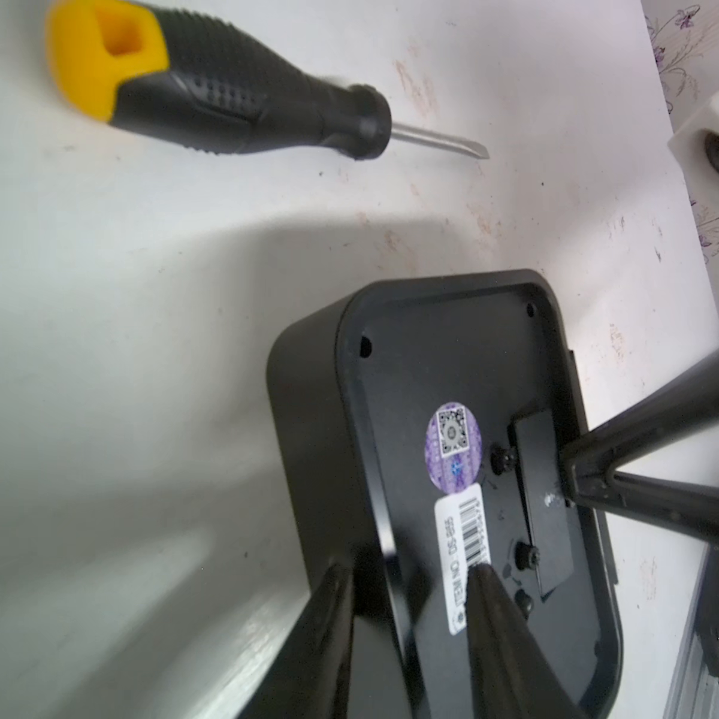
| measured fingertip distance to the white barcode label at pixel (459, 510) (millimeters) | 19 |
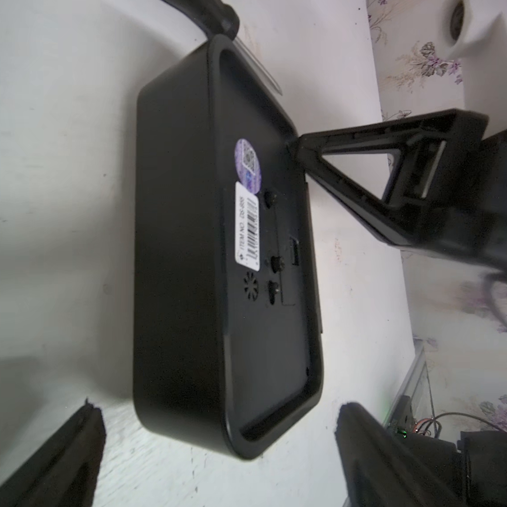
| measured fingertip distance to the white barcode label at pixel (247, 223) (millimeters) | 67 |
